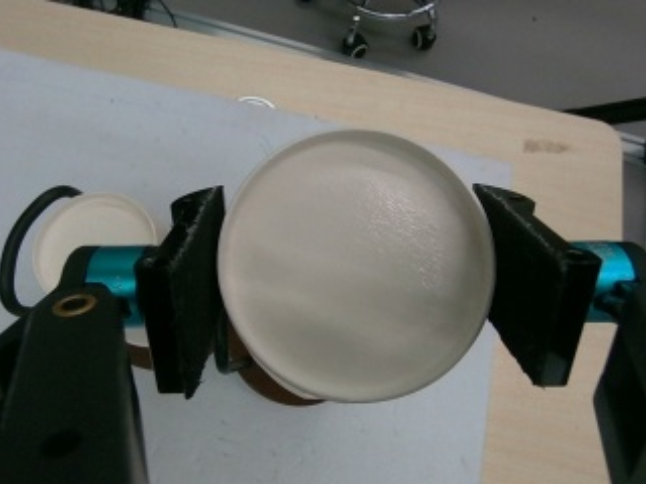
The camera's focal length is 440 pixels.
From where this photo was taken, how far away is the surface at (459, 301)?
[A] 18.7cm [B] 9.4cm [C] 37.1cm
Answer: B
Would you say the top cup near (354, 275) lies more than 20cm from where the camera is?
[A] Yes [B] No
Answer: B
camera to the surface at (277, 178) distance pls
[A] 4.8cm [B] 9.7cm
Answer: B
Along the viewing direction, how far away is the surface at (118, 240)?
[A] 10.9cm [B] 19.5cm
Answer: B
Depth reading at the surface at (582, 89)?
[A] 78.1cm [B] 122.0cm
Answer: B
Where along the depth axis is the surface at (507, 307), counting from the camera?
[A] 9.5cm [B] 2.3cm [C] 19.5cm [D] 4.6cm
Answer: A
